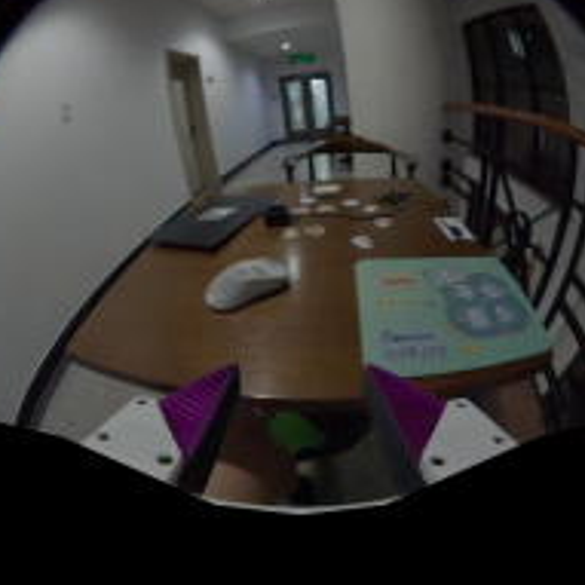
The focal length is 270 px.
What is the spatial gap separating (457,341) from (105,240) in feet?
7.49

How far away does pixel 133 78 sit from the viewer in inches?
58.67

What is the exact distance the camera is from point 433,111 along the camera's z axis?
114.5 cm

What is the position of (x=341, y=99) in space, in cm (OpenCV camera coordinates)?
(121.1, -482.8, 538.4)

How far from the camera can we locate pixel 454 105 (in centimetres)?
95.8

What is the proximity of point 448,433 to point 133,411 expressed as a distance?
125 mm

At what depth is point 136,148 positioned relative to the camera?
189.1 centimetres

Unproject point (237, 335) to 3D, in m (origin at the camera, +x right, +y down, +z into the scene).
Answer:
(-0.068, 0.053, 0.322)

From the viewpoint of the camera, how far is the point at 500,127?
10.498ft

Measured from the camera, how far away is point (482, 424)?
7.6 cm

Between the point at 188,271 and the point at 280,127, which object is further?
the point at 280,127

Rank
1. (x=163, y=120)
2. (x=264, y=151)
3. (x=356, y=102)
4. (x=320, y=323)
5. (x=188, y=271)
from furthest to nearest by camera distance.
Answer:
(x=264, y=151) → (x=163, y=120) → (x=356, y=102) → (x=188, y=271) → (x=320, y=323)

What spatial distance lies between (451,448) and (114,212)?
7.932ft

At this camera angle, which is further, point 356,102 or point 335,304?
point 356,102

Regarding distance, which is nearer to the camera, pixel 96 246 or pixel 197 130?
pixel 96 246

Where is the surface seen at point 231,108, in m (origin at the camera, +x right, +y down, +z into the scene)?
(-1.117, -3.202, 3.820)

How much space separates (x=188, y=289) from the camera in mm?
411

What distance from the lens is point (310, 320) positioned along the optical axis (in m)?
0.33

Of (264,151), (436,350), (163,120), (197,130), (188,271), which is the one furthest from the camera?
(264,151)

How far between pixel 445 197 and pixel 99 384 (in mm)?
2474

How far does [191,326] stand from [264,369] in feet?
0.42

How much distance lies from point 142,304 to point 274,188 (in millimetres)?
553

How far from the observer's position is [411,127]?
1.26 metres
